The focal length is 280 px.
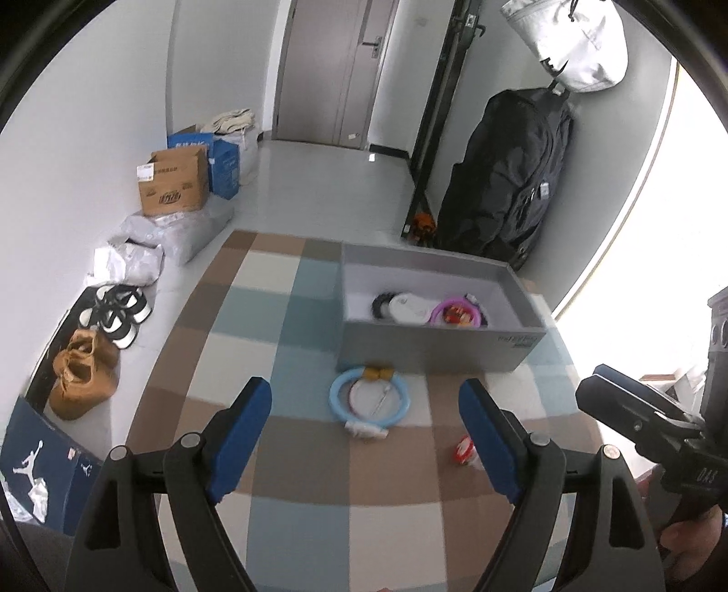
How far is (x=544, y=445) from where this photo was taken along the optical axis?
0.064m

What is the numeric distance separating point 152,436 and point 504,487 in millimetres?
212

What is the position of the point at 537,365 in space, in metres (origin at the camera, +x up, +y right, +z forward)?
(-0.060, 0.190, 0.261)

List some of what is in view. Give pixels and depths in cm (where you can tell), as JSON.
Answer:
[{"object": "light-blue bangle", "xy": [369, 400]}, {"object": "small red-topped ring", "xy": [466, 450]}, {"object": "purple ring", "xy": [455, 314]}, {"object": "grey open box", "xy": [436, 350], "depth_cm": 20.8}, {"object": "black bag", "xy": [509, 182], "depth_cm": 41.6}]

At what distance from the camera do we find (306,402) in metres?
0.197

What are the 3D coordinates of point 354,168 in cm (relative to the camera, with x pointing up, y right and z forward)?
(99.2, -6.2, 177.9)

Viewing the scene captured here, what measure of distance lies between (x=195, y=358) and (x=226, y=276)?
0.338 feet

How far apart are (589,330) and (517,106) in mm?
438

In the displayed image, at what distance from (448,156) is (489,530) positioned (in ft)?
4.410

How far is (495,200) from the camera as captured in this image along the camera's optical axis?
45.2 cm

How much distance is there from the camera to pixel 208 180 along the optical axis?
0.939 m

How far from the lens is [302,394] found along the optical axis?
201 mm

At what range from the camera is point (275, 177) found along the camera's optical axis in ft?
4.796

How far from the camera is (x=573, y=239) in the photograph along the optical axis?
390mm

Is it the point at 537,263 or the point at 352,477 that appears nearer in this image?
the point at 352,477

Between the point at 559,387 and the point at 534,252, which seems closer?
the point at 559,387

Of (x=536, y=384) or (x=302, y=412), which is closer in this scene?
(x=302, y=412)

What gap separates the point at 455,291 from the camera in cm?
29.3
